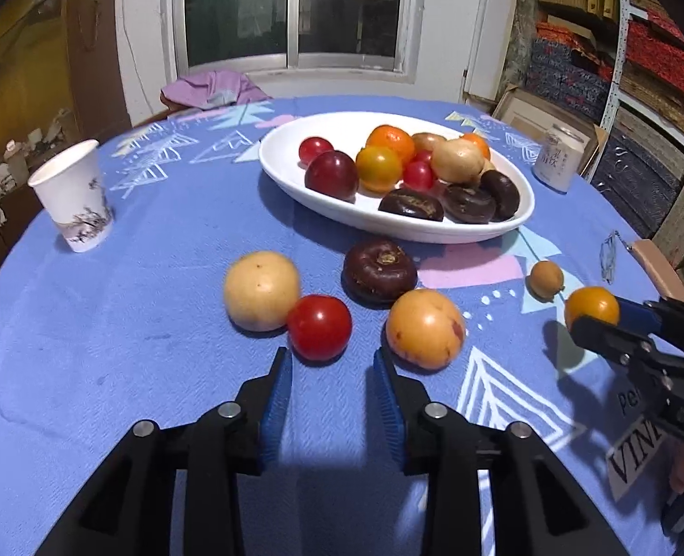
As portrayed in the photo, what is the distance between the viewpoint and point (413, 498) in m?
0.092

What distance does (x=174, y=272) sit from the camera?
0.169 metres

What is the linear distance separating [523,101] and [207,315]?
1613 millimetres

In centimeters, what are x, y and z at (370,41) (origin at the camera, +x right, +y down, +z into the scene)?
(15.4, -117.2, 107.2)

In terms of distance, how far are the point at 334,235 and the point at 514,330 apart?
5.39 inches

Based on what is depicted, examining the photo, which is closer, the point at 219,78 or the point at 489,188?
the point at 489,188

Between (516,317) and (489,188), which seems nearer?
(516,317)

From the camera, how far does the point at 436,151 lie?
207 millimetres

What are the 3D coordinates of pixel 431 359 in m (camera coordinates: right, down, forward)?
(0.041, 0.037, 0.125)

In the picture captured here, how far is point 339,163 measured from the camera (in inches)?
7.50

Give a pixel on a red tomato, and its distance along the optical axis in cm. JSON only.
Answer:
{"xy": [318, 327], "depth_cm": 12.4}

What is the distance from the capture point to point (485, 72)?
3.595 feet

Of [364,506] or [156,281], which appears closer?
[364,506]

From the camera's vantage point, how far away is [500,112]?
1.182 meters

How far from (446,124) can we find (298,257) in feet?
1.392

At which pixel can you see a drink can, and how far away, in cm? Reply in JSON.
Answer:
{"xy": [558, 159], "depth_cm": 28.8}

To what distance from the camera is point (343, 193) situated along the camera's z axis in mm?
197

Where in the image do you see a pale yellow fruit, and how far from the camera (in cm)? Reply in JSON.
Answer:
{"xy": [261, 289], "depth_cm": 13.2}

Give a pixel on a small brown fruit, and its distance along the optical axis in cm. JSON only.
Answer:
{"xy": [546, 279], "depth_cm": 16.4}

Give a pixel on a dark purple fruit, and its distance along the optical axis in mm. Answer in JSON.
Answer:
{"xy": [380, 271], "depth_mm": 151}

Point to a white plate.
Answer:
[289, 173]

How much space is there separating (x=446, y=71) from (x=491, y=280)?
1472 millimetres

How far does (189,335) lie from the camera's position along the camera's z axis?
13.9 cm
